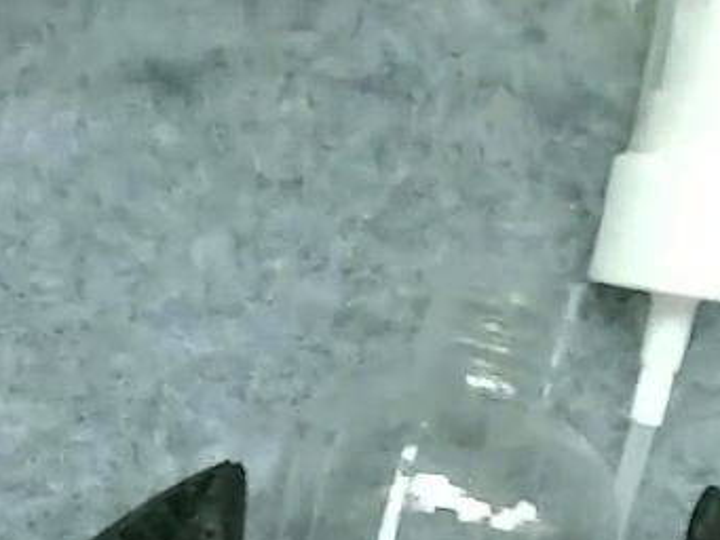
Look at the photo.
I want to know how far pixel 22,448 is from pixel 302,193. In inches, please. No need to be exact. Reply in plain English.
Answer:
Roughly 2 inches in a straight line.
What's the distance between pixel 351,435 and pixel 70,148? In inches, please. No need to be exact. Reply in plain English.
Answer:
That's roughly 2 inches.
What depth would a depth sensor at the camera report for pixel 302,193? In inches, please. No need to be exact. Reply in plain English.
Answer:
The depth is 5 inches.
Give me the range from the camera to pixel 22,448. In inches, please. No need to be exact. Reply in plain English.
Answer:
Depth: 6 inches.
